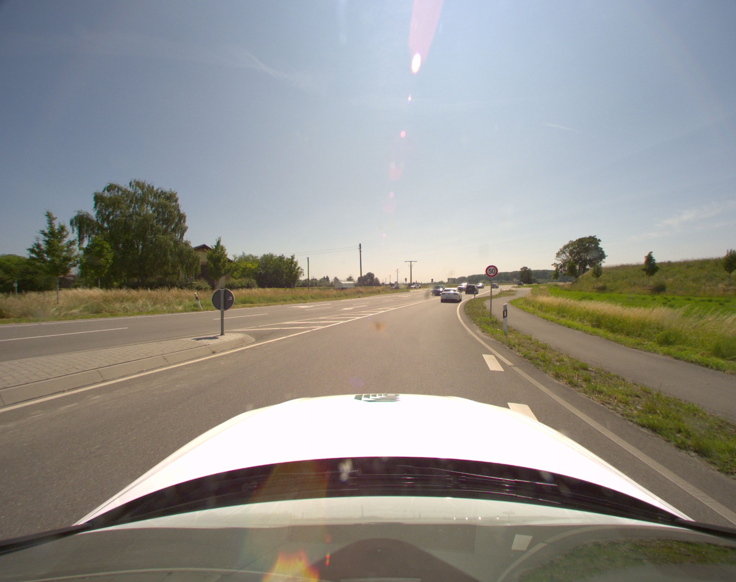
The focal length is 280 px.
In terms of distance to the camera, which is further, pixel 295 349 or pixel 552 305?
pixel 552 305

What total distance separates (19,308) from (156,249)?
25.2 meters

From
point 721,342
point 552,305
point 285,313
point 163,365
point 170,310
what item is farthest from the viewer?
point 552,305

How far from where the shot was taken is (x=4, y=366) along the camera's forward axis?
4.48m

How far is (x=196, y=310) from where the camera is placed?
16.4m

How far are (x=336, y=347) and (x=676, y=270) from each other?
6306 cm

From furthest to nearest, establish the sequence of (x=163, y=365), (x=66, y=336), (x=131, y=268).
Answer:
(x=131, y=268)
(x=66, y=336)
(x=163, y=365)

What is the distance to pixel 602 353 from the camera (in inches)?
293

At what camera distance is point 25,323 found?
1123 cm

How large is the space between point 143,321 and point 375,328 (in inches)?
380

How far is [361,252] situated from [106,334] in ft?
167

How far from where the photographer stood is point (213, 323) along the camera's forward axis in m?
11.0

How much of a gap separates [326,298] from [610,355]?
26.8m

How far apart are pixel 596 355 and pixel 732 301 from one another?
37438 millimetres

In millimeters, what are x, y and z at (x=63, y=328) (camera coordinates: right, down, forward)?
(-10658, 1330, 9477)

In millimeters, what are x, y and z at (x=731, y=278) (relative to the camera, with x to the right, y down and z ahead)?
(47854, -1447, 36742)

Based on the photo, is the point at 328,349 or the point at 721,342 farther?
the point at 721,342

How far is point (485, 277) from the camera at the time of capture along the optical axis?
46.1 feet

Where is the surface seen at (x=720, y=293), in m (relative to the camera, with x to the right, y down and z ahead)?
(44.02, 0.54, 34.92)

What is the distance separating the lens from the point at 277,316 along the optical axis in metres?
14.0

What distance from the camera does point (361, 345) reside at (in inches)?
289

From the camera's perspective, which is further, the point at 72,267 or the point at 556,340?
the point at 72,267

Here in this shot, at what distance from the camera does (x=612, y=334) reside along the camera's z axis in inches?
428
